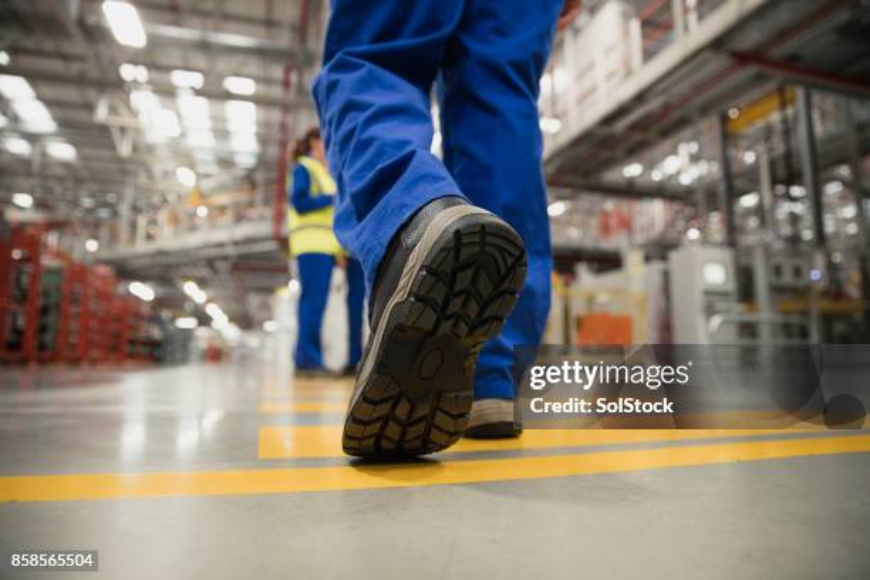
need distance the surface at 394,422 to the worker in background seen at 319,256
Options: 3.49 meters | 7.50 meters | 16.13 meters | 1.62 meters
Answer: 3.49 meters
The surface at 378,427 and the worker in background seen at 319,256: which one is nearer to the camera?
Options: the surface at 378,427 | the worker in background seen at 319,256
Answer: the surface at 378,427
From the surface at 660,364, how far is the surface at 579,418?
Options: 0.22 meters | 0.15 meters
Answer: 0.22 meters
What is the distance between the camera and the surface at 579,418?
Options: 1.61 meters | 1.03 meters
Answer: 1.61 meters
